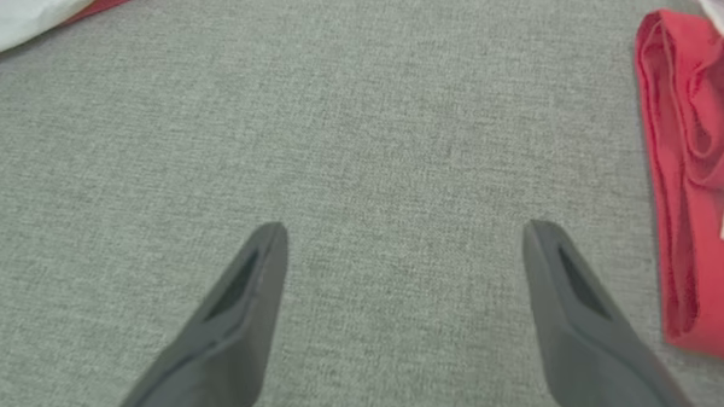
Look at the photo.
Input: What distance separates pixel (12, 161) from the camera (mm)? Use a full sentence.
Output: The range from the camera to pixel (12, 161) is 208 mm.
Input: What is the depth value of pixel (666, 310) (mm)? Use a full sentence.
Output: Pixel (666, 310) has a depth from the camera of 151 mm.
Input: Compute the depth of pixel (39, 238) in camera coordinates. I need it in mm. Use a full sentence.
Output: In this image, the depth of pixel (39, 238) is roughly 187 mm.
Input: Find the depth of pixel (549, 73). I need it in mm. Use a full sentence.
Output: The distance from the camera to pixel (549, 73) is 214 mm.
